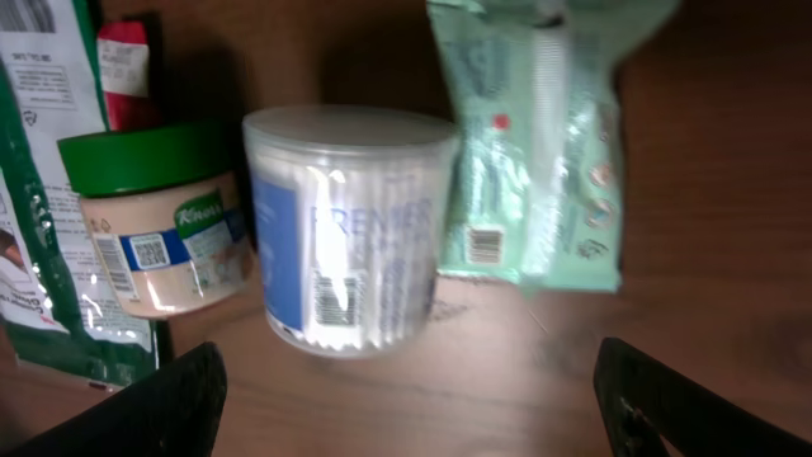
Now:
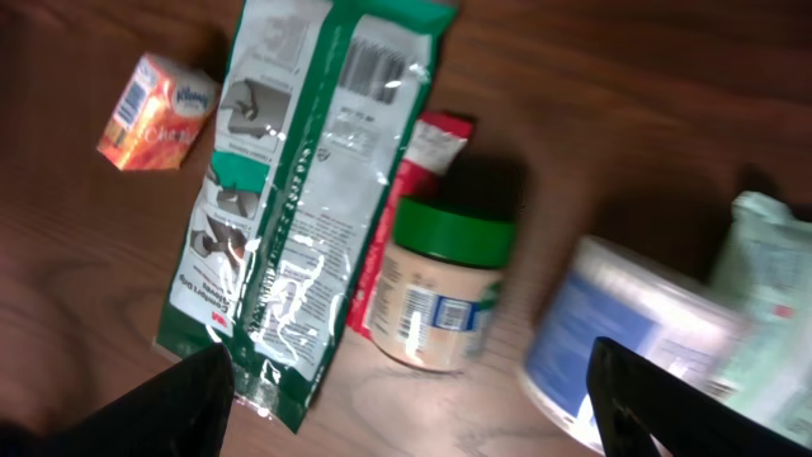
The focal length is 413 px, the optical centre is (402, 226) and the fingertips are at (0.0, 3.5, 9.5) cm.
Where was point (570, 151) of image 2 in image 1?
[262, 11]
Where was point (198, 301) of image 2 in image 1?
[19, 310]
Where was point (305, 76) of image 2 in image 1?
out of view
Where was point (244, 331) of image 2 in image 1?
[72, 325]
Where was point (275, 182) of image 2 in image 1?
[2, 165]
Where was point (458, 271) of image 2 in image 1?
[129, 202]
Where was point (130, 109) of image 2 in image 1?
out of view
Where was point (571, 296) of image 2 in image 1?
[254, 188]
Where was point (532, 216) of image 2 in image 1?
[261, 105]
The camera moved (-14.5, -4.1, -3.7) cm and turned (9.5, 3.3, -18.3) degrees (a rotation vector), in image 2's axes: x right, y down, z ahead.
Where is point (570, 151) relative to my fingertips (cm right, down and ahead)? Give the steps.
In image 1: (262, 11)
Lens distortion: small
Without the rotation = (262, 11) rotated by (-9.5, -3.3, 18.3) degrees = (307, 55)
Parallax in x = 307 - 570 = -263 px
Pixels from centre = 307 - 402 = -95 px
Depth = (focal length * move right - pixels from centre * move ahead) / parallax = (413 * (-14.5) - (-95) * (-3.7)) / (-263) = (-5988.5 - 351.5) / (-263) = -6340 / (-263) = 24.1 cm
Right of the camera = (x - centre x) * depth / focal length = (570 - 402) * 24.1 / 413 = 9.8 cm
Down from the camera = (y - centre y) * depth / focal length = (151 - 226) * 24.1 / 413 = -4.4 cm
Offset = (right, down, depth) - fingertips = (9.8, -4.4, 24.1) - (0.0, 3.5, 9.5) = (9.8, -7.9, 14.6) cm
Between the fingers? no
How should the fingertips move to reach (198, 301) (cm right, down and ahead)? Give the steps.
In image 1: (19, 310)
Lens distortion: small
Without the rotation = (19, 310) rotated by (-9.5, -3.3, 18.3) degrees = (-57, 248)
Parallax in x = -57 - 198 = -255 px
Pixels from centre = -57 - 402 = -459 px
Depth = (focal length * move right - pixels from centre * move ahead) / parallax = (413 * (-14.5) - (-459) * (-3.7)) / (-255) = (-5988.5 - 1698.3) / (-255) = -7686.8 / (-255) = 30.1 cm
Right of the camera = (x - centre x) * depth / focal length = (198 - 402) * 30.1 / 413 = -14.9 cm
Down from the camera = (y - centre y) * depth / focal length = (301 - 226) * 30.1 / 413 = 5.5 cm
Offset = (right, down, depth) - fingertips = (-14.9, 5.5, 30.1) - (0.0, 3.5, 9.5) = (-14.9, 2.0, 20.6) cm
Between the fingers? no
